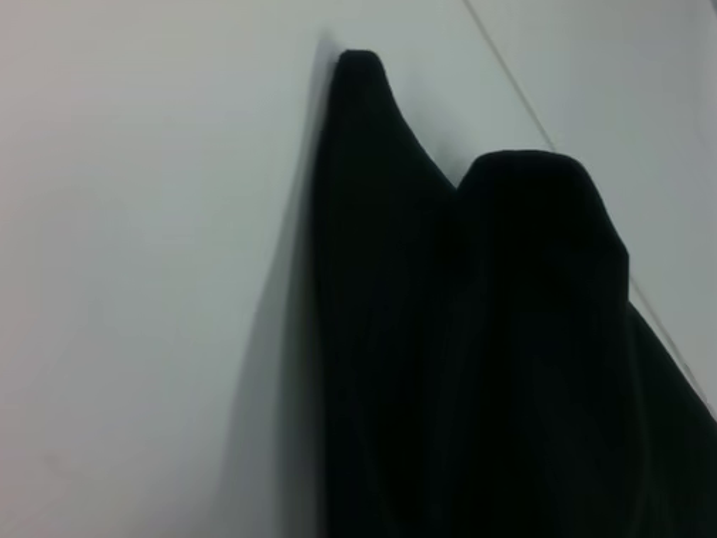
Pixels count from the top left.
How far does the camera sit from the point at column 450, row 110?
Roughly 321 mm.
How much deeper does the point at column 450, row 16 sit in the image than the point at column 220, row 503?
Roughly 167 mm.
How far from the camera would you say the point at column 702, row 288 is?
Roughly 592 mm.
Estimate the camera's range to the point at column 280, row 250.
Roughly 214 mm.
How far is the point at column 280, row 250 from the point at column 588, row 56?
Roughly 333 mm.
